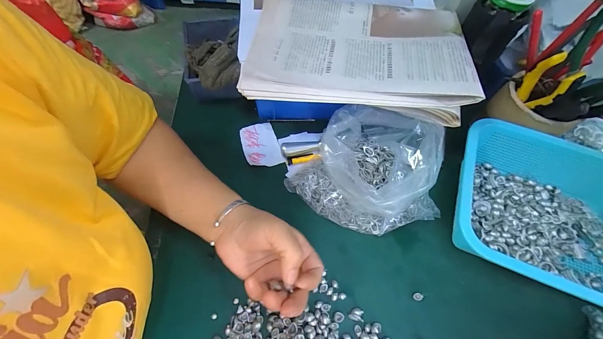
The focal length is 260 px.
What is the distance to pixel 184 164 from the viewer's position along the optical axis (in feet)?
0.95

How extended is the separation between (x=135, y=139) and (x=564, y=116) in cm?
49.1

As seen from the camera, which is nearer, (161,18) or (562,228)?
(562,228)

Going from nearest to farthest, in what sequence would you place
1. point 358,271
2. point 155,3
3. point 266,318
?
point 266,318 < point 358,271 < point 155,3

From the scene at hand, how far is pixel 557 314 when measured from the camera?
30.6cm

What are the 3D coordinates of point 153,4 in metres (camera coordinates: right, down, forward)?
(-1.153, -1.288, 2.041)

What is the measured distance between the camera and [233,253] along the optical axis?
10.24 inches

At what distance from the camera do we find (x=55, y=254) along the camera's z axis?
0.16 m

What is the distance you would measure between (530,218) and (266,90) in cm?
38.1

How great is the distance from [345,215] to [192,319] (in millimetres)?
211

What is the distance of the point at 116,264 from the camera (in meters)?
0.20

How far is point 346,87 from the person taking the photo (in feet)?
1.02

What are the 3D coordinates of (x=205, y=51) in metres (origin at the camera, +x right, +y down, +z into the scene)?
(-0.149, -0.183, 0.406)

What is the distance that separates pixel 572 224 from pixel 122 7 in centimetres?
242.7

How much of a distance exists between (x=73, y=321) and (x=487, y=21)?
0.49m

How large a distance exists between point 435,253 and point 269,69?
316mm

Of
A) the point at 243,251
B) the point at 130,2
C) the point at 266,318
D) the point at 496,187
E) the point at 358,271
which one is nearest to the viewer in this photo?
the point at 243,251

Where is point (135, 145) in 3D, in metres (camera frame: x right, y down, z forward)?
(-0.170, -0.025, 0.267)

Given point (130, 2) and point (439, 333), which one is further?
point (130, 2)

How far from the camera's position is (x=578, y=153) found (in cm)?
33.0

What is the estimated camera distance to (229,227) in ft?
0.83

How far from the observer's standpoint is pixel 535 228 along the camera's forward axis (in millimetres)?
340

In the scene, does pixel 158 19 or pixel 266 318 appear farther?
pixel 158 19
